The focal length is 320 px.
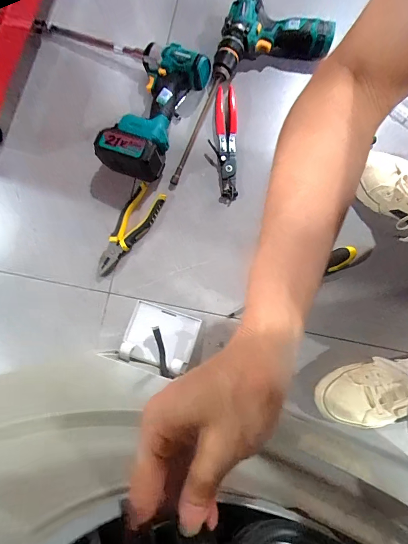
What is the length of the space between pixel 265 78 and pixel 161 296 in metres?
0.431

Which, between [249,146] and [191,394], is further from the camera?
[249,146]

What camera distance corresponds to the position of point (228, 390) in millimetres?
177

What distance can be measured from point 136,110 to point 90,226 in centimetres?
24.1

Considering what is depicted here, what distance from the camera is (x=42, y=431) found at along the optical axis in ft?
0.735

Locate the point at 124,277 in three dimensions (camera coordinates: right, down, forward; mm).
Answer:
(-140, 9, 560)

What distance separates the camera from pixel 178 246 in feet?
1.884

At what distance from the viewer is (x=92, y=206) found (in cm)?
56.3

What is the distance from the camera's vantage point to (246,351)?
7.21 inches

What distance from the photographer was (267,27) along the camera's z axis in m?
0.522

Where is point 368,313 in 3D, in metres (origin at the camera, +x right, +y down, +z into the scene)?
(0.287, 0.072, 0.553)

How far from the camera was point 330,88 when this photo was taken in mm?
242

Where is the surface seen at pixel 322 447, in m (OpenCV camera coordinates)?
(0.180, 0.267, 0.482)

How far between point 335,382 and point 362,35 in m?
0.441

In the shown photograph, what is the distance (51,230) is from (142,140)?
0.231 m

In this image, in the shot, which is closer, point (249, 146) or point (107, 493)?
point (107, 493)

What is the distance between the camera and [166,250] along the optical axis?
56.9 centimetres

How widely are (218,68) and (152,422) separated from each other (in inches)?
21.24

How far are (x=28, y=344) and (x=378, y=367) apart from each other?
1.849 feet

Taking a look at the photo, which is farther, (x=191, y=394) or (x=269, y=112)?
(x=269, y=112)

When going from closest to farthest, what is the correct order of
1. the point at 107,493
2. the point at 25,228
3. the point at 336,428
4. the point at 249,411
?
the point at 249,411, the point at 107,493, the point at 336,428, the point at 25,228

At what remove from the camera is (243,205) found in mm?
576

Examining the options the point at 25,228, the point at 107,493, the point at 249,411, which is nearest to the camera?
the point at 249,411
